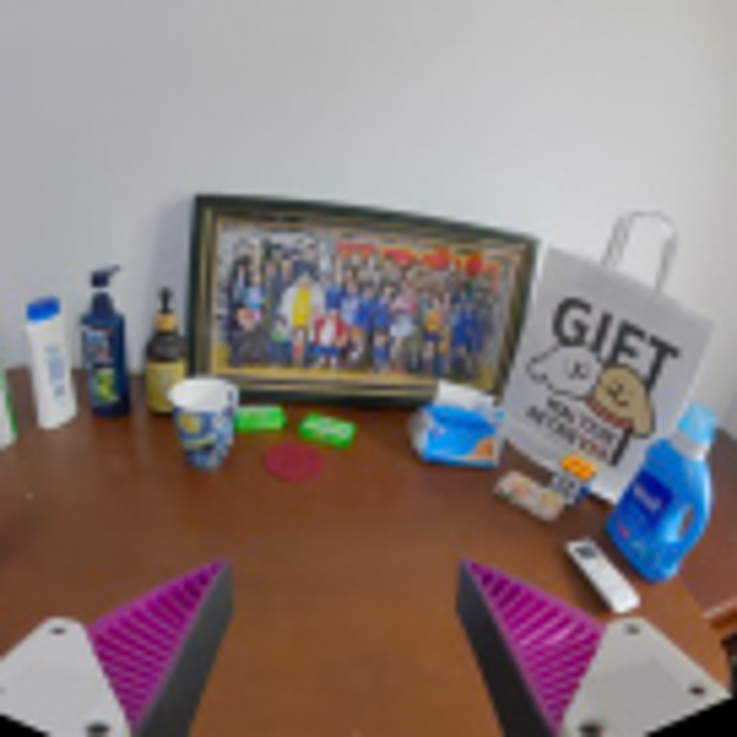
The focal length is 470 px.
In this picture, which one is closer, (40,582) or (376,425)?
(40,582)

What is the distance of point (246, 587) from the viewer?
0.458 meters

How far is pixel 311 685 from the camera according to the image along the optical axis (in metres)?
0.364

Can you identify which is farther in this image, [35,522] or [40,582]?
[35,522]

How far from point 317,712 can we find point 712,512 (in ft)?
3.067

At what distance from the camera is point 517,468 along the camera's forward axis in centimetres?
74.6

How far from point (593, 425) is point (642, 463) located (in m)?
0.119

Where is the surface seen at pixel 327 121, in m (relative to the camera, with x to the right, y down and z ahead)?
(-0.065, -0.418, 0.723)

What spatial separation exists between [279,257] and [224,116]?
0.870 feet

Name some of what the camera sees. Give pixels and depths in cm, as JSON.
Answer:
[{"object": "white gift bag", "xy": [615, 371], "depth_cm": 65.6}, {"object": "small white cup", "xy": [208, 425], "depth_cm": 57.4}, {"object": "brown wooden table", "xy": [338, 544], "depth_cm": 54.3}]

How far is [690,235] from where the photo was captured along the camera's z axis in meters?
0.957

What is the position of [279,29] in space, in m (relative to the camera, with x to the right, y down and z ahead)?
(-0.142, -0.572, 0.632)

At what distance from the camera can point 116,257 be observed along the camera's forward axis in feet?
2.430

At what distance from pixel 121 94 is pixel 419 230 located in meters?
0.573

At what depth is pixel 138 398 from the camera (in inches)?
29.63

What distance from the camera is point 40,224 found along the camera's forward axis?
67.6cm

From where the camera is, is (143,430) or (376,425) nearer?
(143,430)

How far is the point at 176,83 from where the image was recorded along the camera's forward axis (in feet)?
2.092
